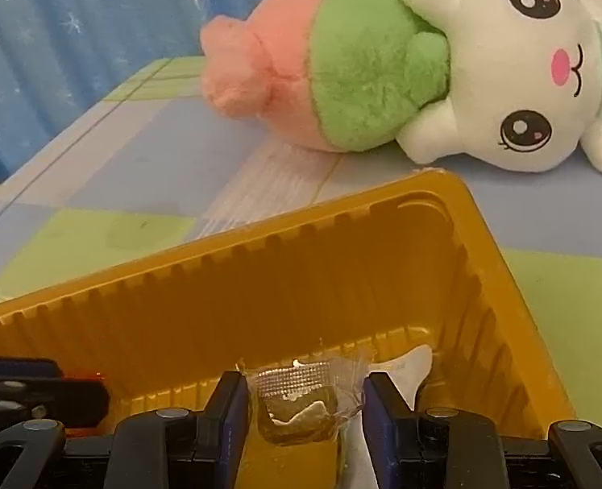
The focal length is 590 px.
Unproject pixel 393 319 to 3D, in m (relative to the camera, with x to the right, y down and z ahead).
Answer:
(0.043, 0.035, 0.279)

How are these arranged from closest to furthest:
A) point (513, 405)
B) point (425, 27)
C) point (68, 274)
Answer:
1. point (513, 405)
2. point (425, 27)
3. point (68, 274)

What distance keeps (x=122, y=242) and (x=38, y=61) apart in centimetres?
58.3

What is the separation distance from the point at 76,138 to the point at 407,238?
1.432 feet

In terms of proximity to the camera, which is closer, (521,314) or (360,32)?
(521,314)

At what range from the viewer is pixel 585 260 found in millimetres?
287

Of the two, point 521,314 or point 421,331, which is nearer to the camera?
point 521,314

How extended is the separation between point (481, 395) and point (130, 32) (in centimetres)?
71.1

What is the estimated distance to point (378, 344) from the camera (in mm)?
280

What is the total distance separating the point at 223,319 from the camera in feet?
0.912

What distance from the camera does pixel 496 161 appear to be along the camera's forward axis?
1.114 ft

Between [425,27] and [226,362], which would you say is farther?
[425,27]

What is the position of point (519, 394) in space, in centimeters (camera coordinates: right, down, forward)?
(6.8, 4.7, 17.6)

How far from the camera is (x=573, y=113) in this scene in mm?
307

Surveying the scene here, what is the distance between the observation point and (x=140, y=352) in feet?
0.938

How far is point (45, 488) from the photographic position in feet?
0.244

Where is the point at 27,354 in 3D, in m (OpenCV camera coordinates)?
(-0.141, 0.057, 0.286)

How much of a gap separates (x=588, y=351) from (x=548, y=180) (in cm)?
12.8

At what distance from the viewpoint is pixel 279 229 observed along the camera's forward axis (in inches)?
10.22

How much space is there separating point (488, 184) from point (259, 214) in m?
0.148

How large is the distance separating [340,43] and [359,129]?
52 mm

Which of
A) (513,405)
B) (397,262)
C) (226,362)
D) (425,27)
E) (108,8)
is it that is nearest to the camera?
(513,405)

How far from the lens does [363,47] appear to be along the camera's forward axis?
0.332 m
